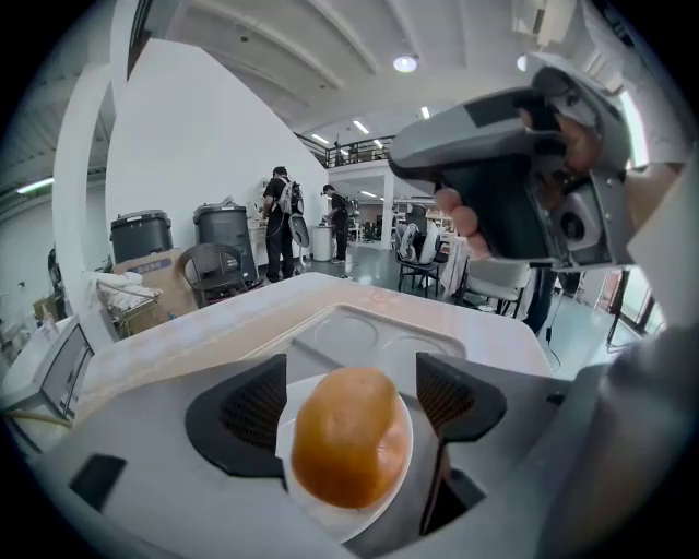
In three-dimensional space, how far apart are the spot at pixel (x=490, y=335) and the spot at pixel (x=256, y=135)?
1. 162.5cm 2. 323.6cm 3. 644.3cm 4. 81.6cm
2
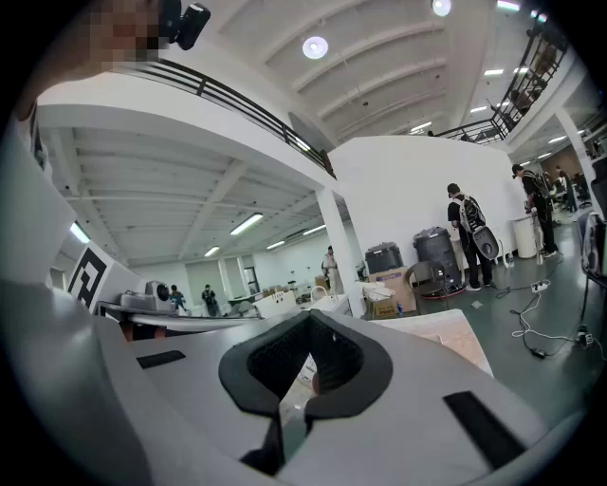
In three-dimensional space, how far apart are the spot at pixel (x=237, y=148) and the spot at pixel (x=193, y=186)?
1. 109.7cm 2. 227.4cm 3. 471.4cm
1
